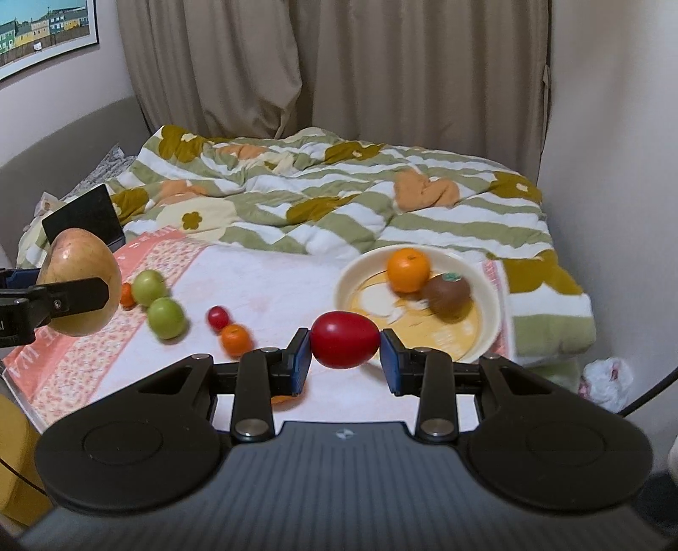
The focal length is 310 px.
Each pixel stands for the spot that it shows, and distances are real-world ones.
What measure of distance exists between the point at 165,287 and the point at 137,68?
1.677 meters

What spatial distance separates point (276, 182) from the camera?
101.3 cm

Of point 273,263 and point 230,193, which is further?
point 230,193

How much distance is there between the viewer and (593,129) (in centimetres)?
68.0

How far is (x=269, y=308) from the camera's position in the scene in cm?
39.5

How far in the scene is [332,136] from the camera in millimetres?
1441

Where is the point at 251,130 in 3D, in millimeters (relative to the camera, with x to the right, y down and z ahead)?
(-454, -645, 1429)

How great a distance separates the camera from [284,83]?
1.223 meters

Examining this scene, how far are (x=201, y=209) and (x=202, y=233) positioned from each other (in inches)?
3.80

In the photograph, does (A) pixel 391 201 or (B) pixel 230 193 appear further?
(B) pixel 230 193

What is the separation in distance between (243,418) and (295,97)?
1.423 meters

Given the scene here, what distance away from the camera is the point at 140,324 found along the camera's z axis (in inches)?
14.70

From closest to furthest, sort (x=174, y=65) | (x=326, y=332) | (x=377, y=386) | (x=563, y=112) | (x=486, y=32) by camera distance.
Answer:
(x=326, y=332) < (x=377, y=386) < (x=563, y=112) < (x=486, y=32) < (x=174, y=65)

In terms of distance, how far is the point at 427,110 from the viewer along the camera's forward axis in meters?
1.279

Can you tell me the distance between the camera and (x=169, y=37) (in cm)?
116.4

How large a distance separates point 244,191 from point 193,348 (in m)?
0.825

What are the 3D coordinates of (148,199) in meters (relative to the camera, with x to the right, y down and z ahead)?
(-0.722, -0.229, 1.006)

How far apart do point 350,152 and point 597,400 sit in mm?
1195

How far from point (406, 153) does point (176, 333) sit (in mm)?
1123

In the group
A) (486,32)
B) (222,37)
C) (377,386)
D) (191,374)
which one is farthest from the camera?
(222,37)

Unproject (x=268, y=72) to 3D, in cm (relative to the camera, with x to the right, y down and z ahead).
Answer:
(-33.0, -84.0, 120.5)

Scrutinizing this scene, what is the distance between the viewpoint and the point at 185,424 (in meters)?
0.054

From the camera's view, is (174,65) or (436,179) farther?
(174,65)
